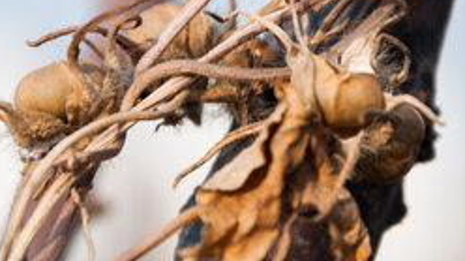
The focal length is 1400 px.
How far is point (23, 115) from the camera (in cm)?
21.2
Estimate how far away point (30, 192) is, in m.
0.203
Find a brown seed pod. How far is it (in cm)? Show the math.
Pixel: (182, 42)
Edge pixels: (122, 30), (216, 38)
Apparent span = sqrt((216 - 122)^2 + (38 - 30)^2) = 94 px
Actual span: about 1.5 cm
Depth = focal length * actual span / apparent span = 1400 * 1.5 / 94 = 22.3 cm
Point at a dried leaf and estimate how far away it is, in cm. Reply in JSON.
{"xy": [272, 211], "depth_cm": 19.6}
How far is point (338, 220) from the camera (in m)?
0.199
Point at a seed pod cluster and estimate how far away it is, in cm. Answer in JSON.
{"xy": [62, 92], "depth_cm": 21.2}
